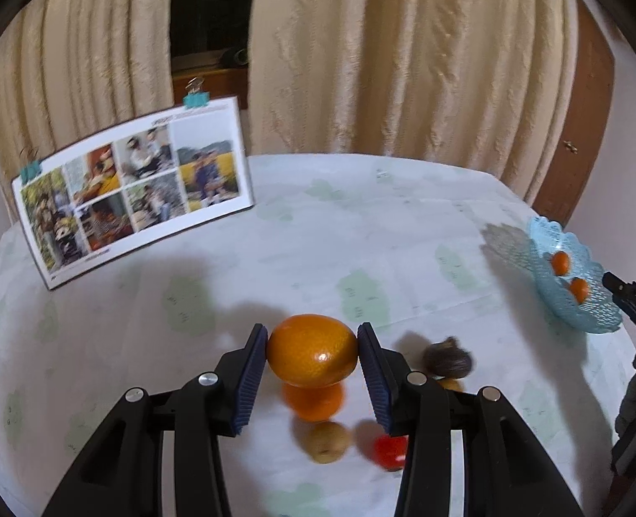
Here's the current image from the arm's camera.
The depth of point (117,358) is 0.15 m.
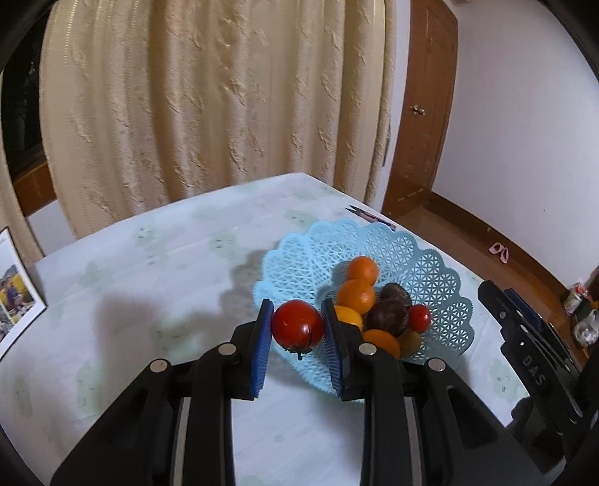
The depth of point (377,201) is 1.46 m.
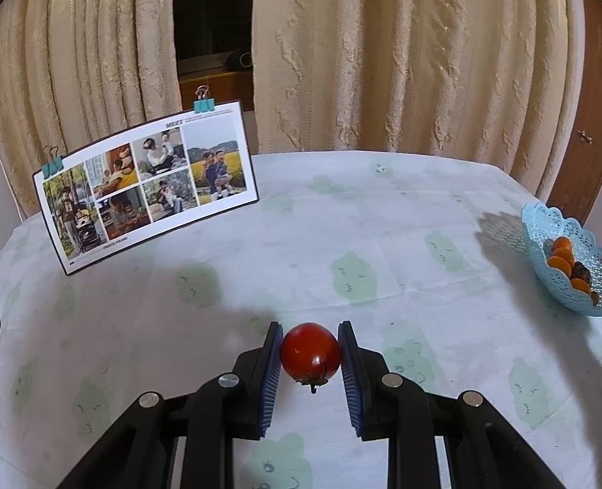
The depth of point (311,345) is 0.10 m.
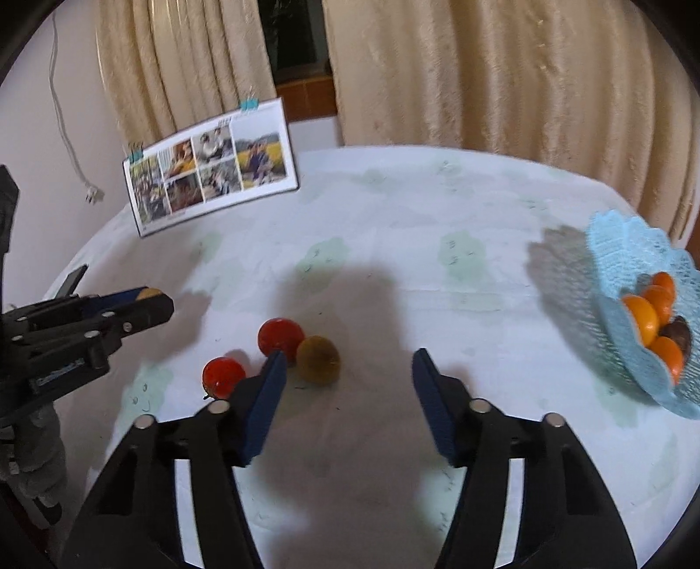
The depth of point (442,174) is 0.34 m.
